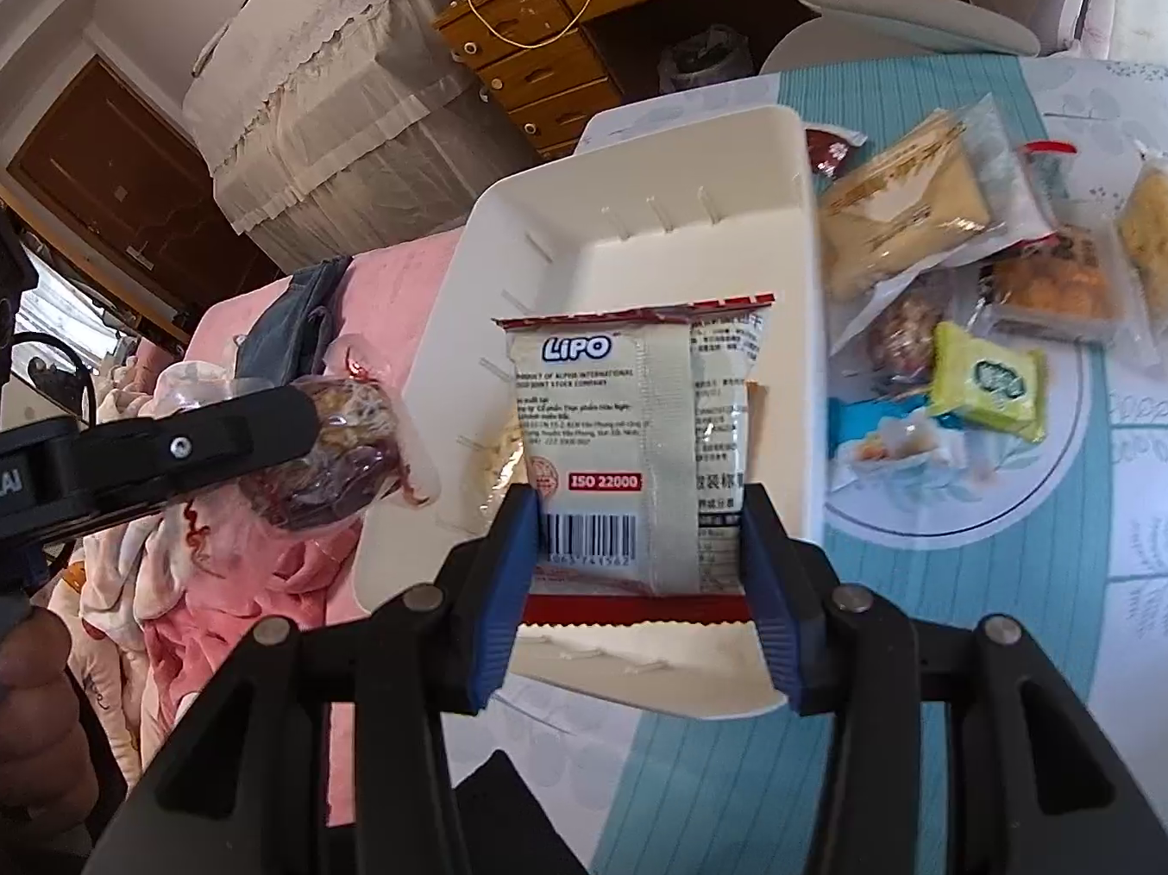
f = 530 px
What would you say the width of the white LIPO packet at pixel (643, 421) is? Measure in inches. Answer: About 2.1 inches
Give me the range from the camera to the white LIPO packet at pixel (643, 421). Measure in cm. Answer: About 12.0 centimeters
